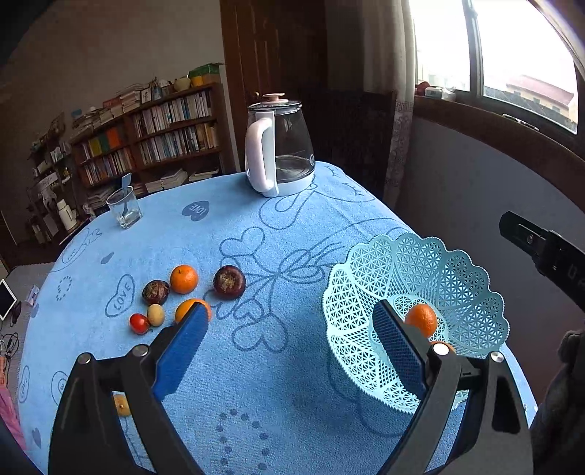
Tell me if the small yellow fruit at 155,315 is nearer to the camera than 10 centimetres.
No
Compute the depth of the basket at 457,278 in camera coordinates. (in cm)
Around 22.6 centimetres
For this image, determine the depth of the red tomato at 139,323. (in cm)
Around 21.9 centimetres
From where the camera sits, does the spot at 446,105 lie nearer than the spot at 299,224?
No
